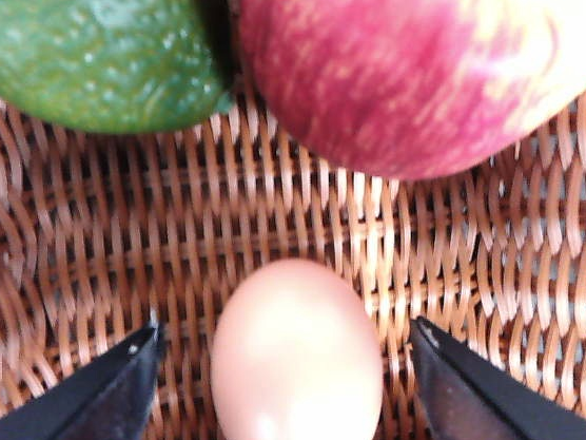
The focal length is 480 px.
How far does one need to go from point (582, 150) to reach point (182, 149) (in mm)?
102

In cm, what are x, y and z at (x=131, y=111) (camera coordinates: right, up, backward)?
(-3.3, 2.2, -9.7)

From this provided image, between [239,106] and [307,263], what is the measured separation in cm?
4.9

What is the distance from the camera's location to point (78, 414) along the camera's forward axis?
82 mm

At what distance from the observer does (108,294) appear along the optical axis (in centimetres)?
13.9

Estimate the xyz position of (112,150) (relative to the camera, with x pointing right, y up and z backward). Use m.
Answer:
(-0.050, 0.019, -0.132)

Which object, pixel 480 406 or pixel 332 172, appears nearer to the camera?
pixel 480 406

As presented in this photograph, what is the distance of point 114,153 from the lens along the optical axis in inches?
5.20

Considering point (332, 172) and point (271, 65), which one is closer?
point (271, 65)

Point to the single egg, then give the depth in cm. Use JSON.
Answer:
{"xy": [296, 367], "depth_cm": 10.7}

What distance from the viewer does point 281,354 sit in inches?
4.24

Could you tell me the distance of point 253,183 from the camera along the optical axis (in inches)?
5.38

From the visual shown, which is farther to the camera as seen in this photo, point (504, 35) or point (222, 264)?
point (222, 264)

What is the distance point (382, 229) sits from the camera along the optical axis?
0.143 m

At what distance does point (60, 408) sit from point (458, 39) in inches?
3.40

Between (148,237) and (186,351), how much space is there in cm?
3.7

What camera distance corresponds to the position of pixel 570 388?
12.7 cm

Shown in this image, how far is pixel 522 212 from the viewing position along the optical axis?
0.131 meters

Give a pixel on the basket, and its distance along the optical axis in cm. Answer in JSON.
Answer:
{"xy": [67, 262], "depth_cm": 13.7}
